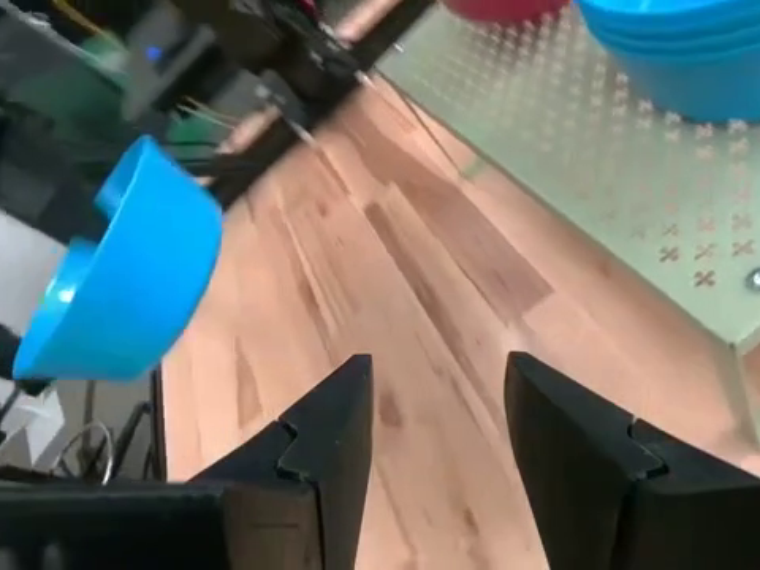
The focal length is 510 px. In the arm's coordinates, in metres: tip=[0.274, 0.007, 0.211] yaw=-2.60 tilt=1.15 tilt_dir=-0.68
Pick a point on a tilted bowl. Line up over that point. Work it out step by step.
Tilted bowl: at (125, 292)
Spot straight below the gripper: (690, 554)
Offset right in the picture ≈ -0.124 m
Offset up in the picture ≈ 0.066 m
Picture right, in the arm's axes = (cos(yaw), sin(yaw)) = (cos(-2.60), sin(-2.60)) = (-0.857, -0.516)
Picture up, in the arm's axes = (-sin(yaw), cos(yaw)) = (0.516, -0.857)
Move = offset right · picture right + offset up · picture up = -0.124 · (-0.857, -0.516) + 0.066 · (0.516, -0.857) = (0.140, 0.007) m
New position = tip + move = (0.274, 0.007) + (0.140, 0.007) = (0.414, 0.014) m
Distance to move = √(0.140² + 0.007²) = 0.140 m
Already lined up (within 0.02 m)? 0.140 ≥ 0.02, so no
